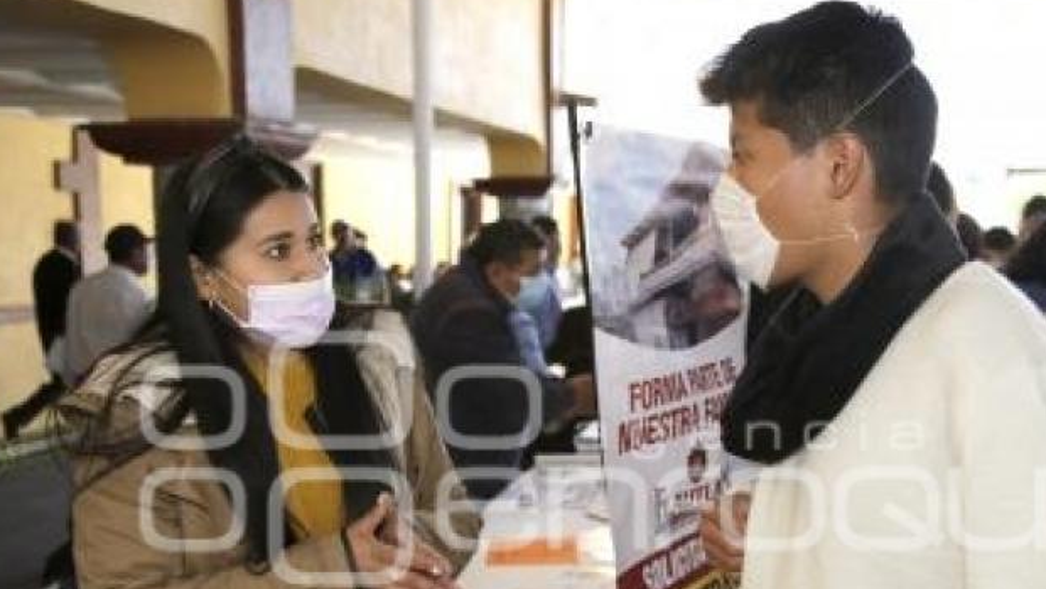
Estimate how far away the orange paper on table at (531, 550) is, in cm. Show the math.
Edges: (485, 552), (578, 550)
Real span ≈ 22.8 cm
Span in pixels = √((578 − 485)² + (552 − 550)²) = 93 px
Focal length ≈ 1180 px
Depth = focal length × real span / span in pixels = 1180 × 22.8 / 93 = 289.3 cm
